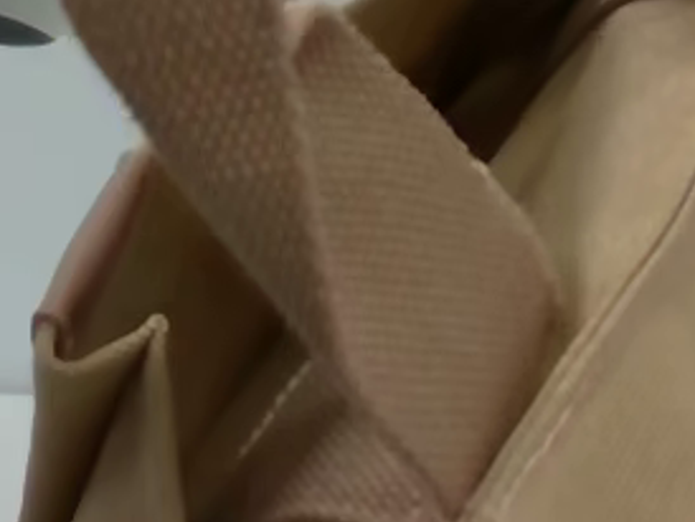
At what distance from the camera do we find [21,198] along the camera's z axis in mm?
964

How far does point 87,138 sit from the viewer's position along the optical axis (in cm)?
97.8

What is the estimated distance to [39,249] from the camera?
0.978 m

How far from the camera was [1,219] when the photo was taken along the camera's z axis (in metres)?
0.960
